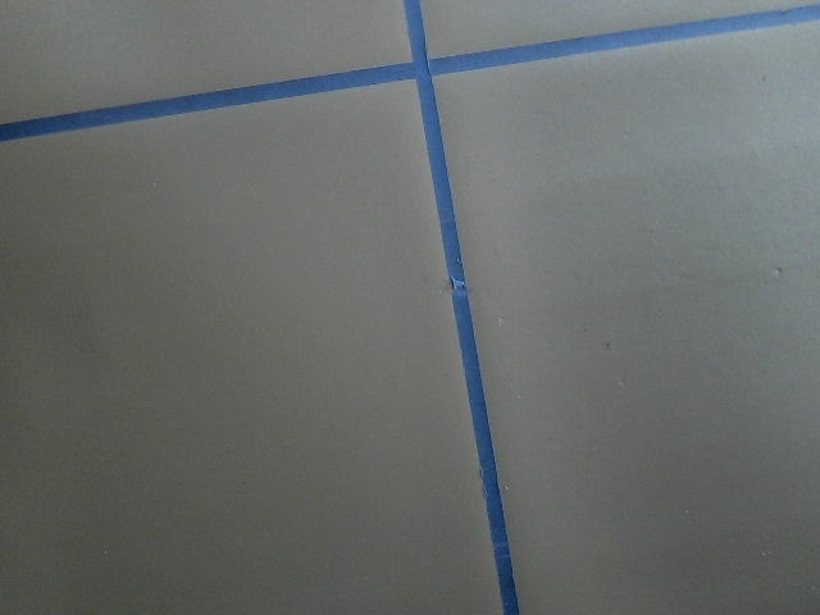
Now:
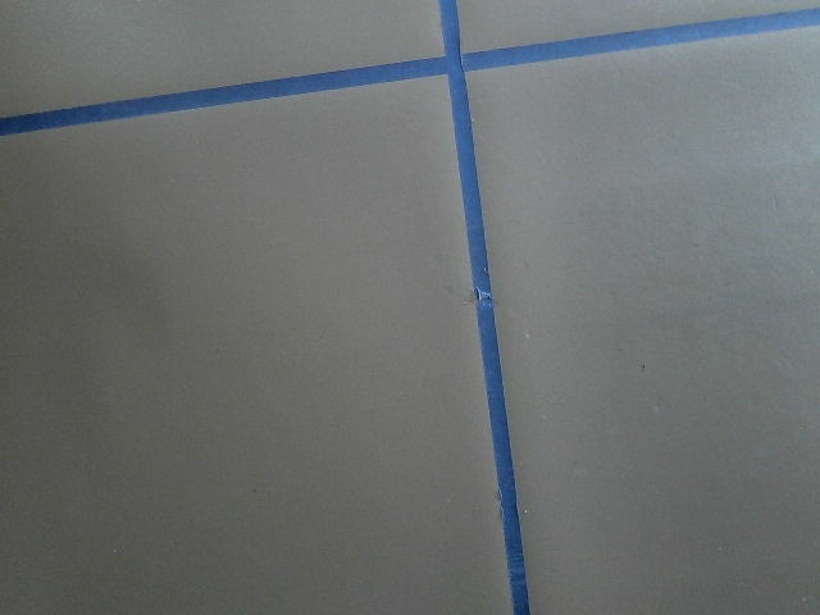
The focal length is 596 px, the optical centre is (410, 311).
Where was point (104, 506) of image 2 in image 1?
[93, 508]
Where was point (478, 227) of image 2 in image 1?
[450, 220]
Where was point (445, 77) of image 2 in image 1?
[413, 81]
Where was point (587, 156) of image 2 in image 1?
[547, 152]
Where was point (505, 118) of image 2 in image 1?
[471, 118]
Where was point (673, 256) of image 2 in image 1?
[629, 242]
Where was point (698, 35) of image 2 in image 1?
[642, 40]
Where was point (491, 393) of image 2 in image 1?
[469, 377]
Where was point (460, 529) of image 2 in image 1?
[445, 509]
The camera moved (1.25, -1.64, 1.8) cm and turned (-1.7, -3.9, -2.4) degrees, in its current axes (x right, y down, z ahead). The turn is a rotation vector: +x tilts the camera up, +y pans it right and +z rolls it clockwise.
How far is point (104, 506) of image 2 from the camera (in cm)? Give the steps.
Match in image 1: (93, 508)
Lens distortion: small
With the camera's turn undone = (93, 508) rotated by (1.7, 3.9, 2.4) degrees = (139, 470)
Shift in y = 470 - 506 = -36 px
Pixels from centre = 470 - 311 = 159 px
Depth = (focal length * move down - pixels from centre * move ahead) / shift = (596 * (-1.64) - 159 * 1.8) / (-36) = (-977.44 - 286.2) / (-36) = -1263.64 / (-36) = 35.1 cm
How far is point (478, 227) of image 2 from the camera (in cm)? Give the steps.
Match in image 1: (450, 220)
Lens distortion: small
With the camera's turn undone = (450, 220) rotated by (1.7, 3.9, 2.4) degrees = (496, 204)
Shift in y = 204 - 227 = -23 px
Pixels from centre = 204 - 311 = -107 px
Depth = (focal length * move down - pixels from centre * move ahead) / shift = (596 * (-1.64) - (-107) * 1.8) / (-23) = (-977.44 - (-192.6)) / (-23) = -784.84 / (-23) = 34.1 cm
